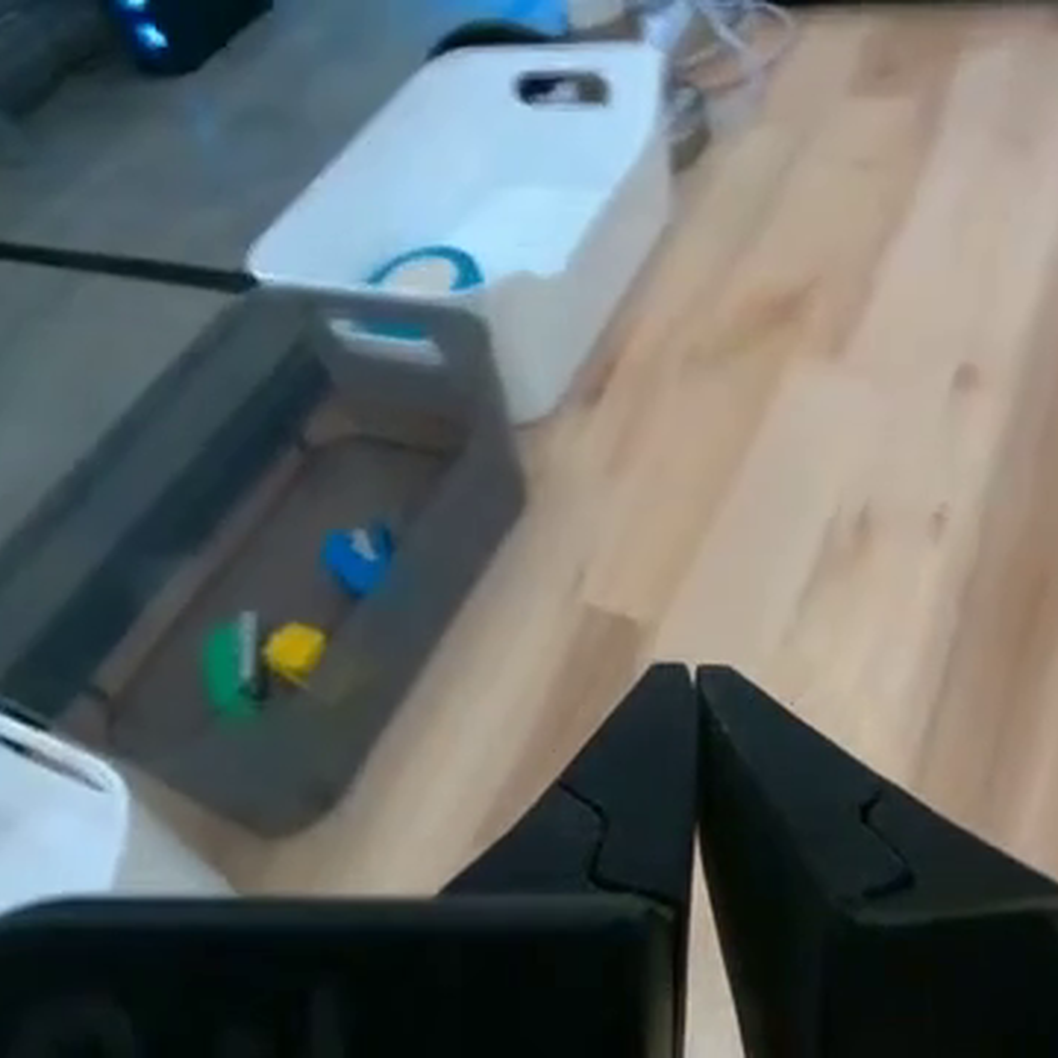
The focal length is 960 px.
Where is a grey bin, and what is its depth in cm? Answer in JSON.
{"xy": [292, 439], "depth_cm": 45.1}
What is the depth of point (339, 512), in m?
0.42
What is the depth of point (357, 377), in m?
0.43
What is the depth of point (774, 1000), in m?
0.07
